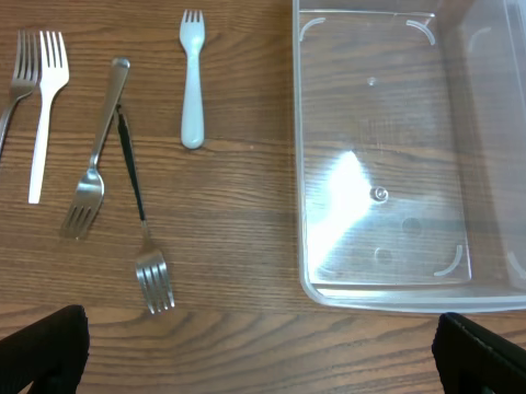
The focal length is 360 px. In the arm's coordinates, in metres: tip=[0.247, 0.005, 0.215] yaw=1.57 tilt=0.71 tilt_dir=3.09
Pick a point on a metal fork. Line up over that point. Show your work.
Metal fork: at (26, 71)
Going straight down, the gripper lands at: (249, 299)
Gap right in the picture ≈ -0.227 m
Gap up in the picture ≈ 0.217 m
Picture right, in the arm's axes = (cos(yaw), sin(yaw)) = (cos(1.57), sin(1.57)) = (0.001, 1.000)
Picture up, in the arm's axes = (-sin(yaw), cos(yaw)) = (-1.000, 0.001)
Move = gap right * picture right + gap up * picture up = -0.227 * (0.001, 1.000) + 0.217 * (-1.000, 0.001) = (-0.217, -0.227) m
New position = tip + move = (0.247, 0.005) + (-0.217, -0.227) = (0.030, -0.222) m
Length of the move = sqrt((-0.217)^2 + (-0.227)^2) = 0.314 m
Lined up already (within 0.02 m)? 0.314 >= 0.02, so no
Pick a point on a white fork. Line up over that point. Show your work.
White fork: at (54, 59)
Going straight down, the gripper lands at: (249, 299)
Gap right in the picture ≈ -0.201 m
Gap up in the picture ≈ 0.231 m
Picture right, in the arm's axes = (cos(yaw), sin(yaw)) = (cos(1.57), sin(1.57)) = (0.001, 1.000)
Picture up, in the arm's axes = (-sin(yaw), cos(yaw)) = (-1.000, 0.001)
Move = gap right * picture right + gap up * picture up = -0.201 * (0.001, 1.000) + 0.231 * (-1.000, 0.001) = (-0.231, -0.201) m
New position = tip + move = (0.247, 0.005) + (-0.231, -0.201) = (0.016, -0.196) m
Length of the move = sqrt((-0.231)^2 + (-0.201)^2) = 0.306 m
Lined up already (within 0.02 m)? 0.306 >= 0.02, so no
